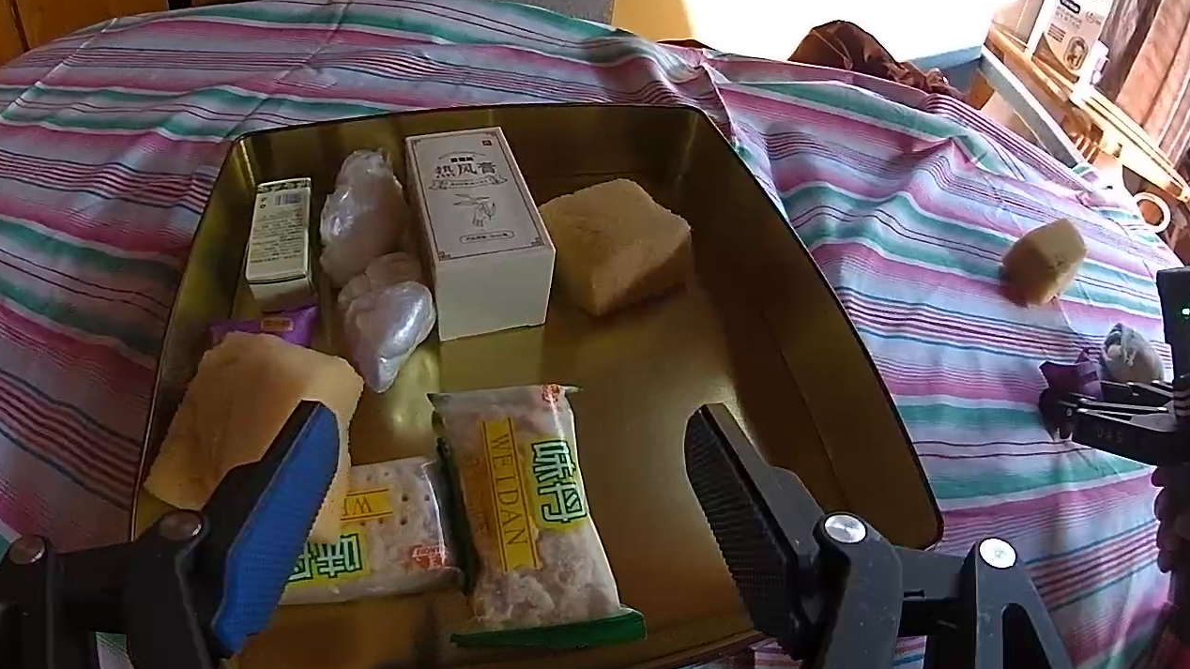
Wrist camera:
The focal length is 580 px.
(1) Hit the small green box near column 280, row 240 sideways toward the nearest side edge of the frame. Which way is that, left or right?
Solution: left
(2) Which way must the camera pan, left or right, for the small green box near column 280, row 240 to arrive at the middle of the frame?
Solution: left
